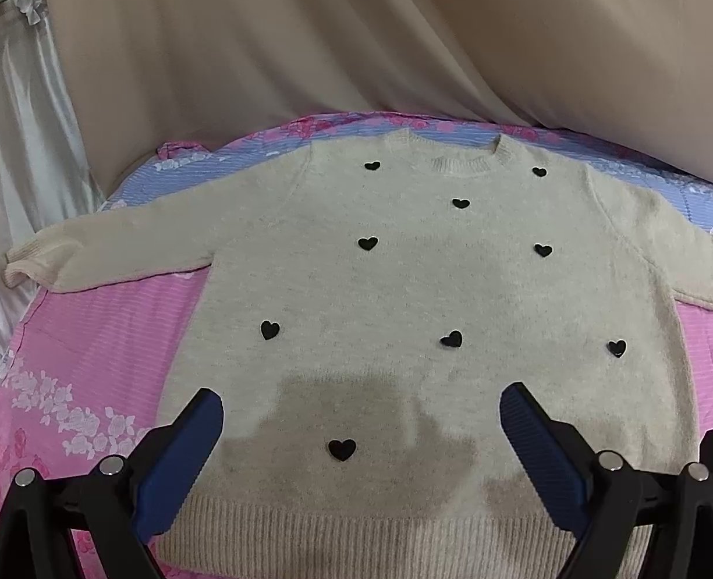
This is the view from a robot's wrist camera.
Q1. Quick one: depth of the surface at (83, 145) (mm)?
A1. 428 mm

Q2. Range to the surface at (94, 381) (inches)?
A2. 10.9 in

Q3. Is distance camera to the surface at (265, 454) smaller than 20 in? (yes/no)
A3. yes

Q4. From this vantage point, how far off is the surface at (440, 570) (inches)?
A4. 6.8 in

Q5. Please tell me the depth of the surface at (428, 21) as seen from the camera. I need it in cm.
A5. 36.5 cm

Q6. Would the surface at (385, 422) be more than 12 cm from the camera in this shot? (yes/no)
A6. yes

